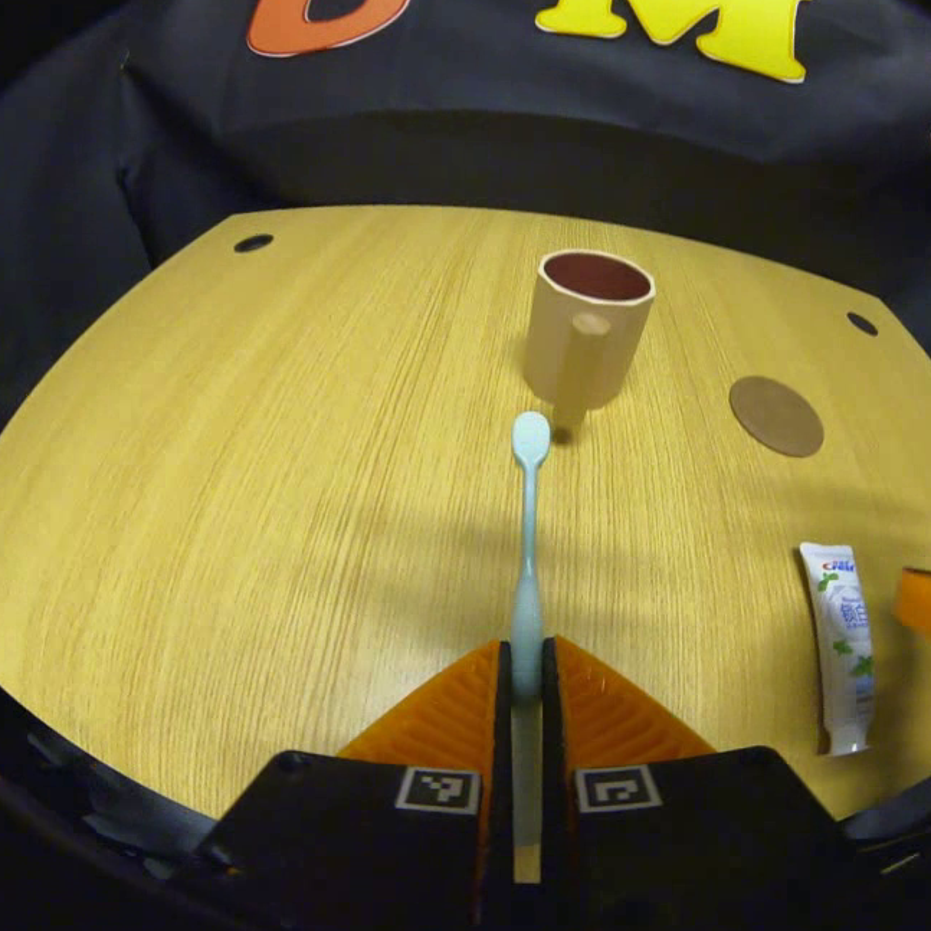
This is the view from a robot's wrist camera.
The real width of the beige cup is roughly 69 mm.
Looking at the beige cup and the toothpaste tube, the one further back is the beige cup.
